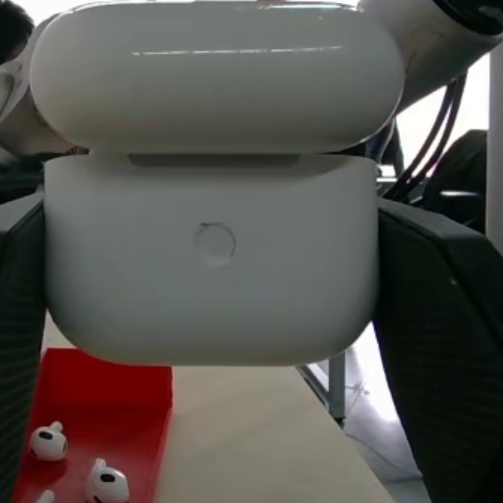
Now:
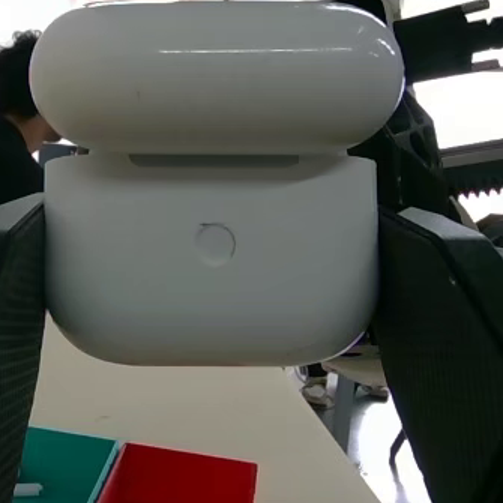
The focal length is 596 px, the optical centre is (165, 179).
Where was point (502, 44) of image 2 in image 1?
moved
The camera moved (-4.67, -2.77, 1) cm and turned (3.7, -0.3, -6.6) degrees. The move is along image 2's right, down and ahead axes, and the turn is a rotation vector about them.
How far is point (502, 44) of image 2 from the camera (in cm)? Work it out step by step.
Same point in image 1: it moved, so can't triangulate
Depth ≈ 17.1 cm
